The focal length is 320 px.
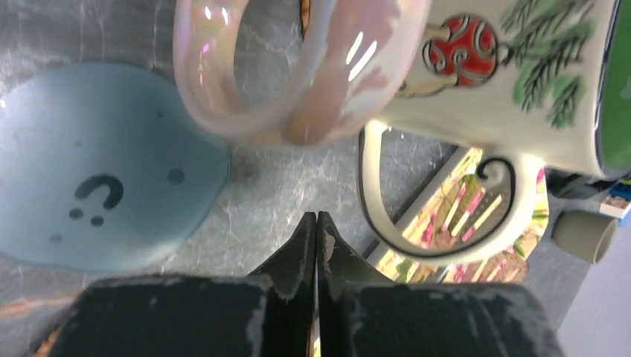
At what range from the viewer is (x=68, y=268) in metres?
0.124

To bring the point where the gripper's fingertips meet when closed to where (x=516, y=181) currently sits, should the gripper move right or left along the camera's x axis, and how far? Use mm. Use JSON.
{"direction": "right", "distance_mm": 64}

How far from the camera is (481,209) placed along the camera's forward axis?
28.1cm

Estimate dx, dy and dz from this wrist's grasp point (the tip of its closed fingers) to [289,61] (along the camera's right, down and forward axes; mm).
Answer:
(-13, -74, 2)

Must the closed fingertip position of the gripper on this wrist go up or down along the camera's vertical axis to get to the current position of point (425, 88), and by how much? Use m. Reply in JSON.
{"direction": "up", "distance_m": 0.049}

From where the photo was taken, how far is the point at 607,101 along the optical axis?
0.071 metres

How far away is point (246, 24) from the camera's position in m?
0.135

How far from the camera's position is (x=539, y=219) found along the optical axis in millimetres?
372

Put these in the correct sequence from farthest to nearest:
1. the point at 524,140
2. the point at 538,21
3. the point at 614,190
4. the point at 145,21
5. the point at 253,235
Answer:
the point at 614,190 > the point at 253,235 > the point at 145,21 > the point at 524,140 > the point at 538,21

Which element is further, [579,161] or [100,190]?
[100,190]

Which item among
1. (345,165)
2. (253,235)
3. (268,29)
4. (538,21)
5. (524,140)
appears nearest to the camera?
(538,21)

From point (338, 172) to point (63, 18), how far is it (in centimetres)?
13.6

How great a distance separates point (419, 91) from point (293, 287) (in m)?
0.078

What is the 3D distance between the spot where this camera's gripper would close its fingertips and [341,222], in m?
0.055

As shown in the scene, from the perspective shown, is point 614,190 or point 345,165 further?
point 614,190

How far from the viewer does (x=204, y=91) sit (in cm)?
8.8

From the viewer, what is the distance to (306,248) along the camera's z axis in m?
0.101

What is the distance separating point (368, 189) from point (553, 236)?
42.6 centimetres

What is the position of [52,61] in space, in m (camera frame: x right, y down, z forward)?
(-0.088, -0.039, 0.105)

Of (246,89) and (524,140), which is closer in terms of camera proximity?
(524,140)

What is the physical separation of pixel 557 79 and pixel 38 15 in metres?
0.148

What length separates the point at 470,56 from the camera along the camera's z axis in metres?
0.088

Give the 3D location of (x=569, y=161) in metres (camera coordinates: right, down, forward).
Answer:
(0.072, -0.005, 0.092)

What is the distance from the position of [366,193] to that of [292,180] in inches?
1.71

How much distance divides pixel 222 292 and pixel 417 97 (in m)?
0.099

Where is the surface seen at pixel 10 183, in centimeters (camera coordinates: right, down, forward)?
(-10.5, 0.1, 10.7)

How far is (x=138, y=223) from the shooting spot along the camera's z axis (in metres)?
0.134
